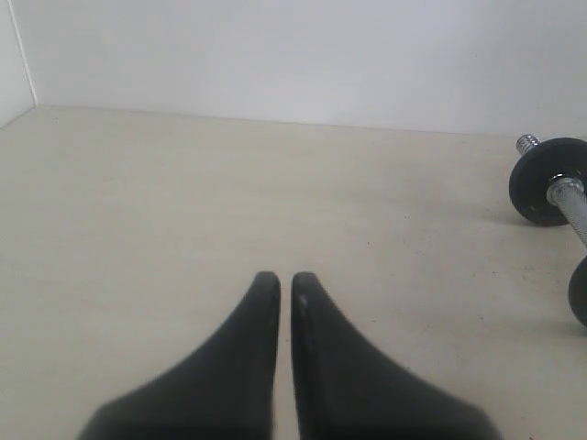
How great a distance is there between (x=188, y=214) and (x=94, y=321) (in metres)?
0.149

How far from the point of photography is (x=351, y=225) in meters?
0.460

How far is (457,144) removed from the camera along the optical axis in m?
0.628

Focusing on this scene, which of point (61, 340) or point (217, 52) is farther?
point (217, 52)

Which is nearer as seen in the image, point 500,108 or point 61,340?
point 61,340

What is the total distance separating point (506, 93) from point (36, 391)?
0.620m

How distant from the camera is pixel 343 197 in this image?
0.504m

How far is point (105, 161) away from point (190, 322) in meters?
0.292

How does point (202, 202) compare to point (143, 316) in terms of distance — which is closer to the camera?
point (143, 316)

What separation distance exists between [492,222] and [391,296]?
170 millimetres

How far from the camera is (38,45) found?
62.2 centimetres

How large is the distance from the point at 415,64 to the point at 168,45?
330 mm

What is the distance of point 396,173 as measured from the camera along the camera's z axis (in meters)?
0.553

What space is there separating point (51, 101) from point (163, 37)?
213 mm

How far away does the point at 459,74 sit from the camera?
0.606 m

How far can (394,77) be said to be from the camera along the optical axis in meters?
0.613

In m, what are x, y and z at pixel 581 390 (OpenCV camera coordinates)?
(0.198, 0.130, 0.311)

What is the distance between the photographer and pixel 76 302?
1.188 feet

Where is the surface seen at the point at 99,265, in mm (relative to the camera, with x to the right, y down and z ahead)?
(-169, 58, 399)

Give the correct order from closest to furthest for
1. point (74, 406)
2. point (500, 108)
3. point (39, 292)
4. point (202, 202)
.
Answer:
point (74, 406) < point (39, 292) < point (202, 202) < point (500, 108)

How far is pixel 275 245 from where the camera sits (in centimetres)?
43.0

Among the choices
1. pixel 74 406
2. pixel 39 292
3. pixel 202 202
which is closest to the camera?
pixel 74 406

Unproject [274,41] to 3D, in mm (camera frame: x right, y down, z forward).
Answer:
(-22, -207, 594)
